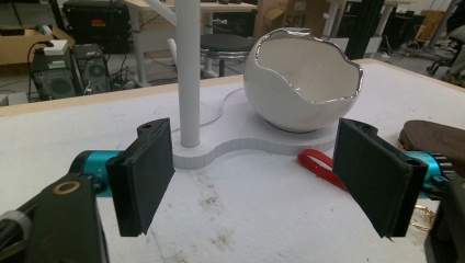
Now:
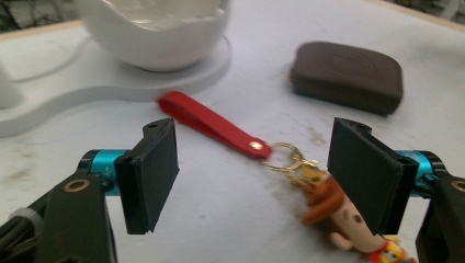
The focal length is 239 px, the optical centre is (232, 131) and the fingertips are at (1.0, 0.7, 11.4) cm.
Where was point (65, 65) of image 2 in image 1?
[218, 117]
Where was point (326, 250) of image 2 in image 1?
out of view
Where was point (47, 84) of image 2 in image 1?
[212, 131]
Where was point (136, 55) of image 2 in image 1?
[283, 117]
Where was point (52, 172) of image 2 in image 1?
[232, 202]
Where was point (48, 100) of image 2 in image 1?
[219, 144]
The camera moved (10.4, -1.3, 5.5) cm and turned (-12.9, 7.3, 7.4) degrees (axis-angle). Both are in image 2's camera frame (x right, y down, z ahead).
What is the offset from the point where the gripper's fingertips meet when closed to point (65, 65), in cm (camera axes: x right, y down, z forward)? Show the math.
Same point in image 1: (218, 117)
Lens distortion: small
With the camera's turn undone = (218, 117) rotated by (12.9, -7.3, -7.4) degrees = (180, 65)
Shift in x = 180 - 65 = 115 px
Pixels from centre = 180 - 232 = -52 px
Depth = (focal length * move right - pixels from centre * move ahead) / shift = (239 * 10.4 - (-52) * 5.5) / 115 = (2485.6 - (-286)) / 115 = 2771.6 / 115 = 24.1 cm
Right of the camera ~ -17.1 cm
Down from the camera ~ -6.8 cm
From the fingertips = (right, down, depth) - fingertips = (-17.1, -6.8, 24.1) - (1.0, 0.7, 11.4) = (-18.1, -7.5, 12.7) cm
If I closed now, would that point be between the fingertips? no
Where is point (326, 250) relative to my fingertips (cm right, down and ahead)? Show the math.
Same point in image 1: out of view, so can't triangulate
Depth ~ 14.1 cm
Right of the camera = (x - centre x) * depth / focal length = (326 - 232) * 14.1 / 239 = 5.5 cm
Down from the camera = (y - centre y) * depth / focal length = (250 - 131) * 14.1 / 239 = 7.0 cm
From the fingertips = (right, down, depth) - fingertips = (5.5, 7.0, 14.1) - (1.0, 0.7, 11.4) = (4.5, 6.3, 2.7) cm
If I closed now, would that point be between the fingertips? no
